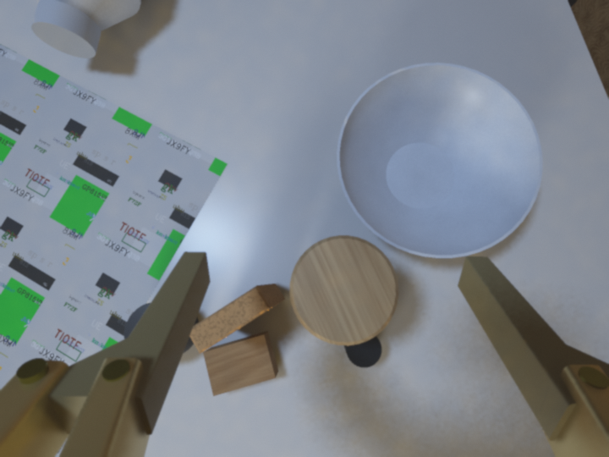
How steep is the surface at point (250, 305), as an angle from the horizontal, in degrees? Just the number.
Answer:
0
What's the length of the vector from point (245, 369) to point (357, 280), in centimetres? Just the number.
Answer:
8.6
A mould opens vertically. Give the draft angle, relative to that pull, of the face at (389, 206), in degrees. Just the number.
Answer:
49
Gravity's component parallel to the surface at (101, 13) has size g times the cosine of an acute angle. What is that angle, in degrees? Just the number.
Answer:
0
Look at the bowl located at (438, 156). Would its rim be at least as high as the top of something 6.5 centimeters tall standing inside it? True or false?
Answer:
False
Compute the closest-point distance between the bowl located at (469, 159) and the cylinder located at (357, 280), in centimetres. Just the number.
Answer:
0.9
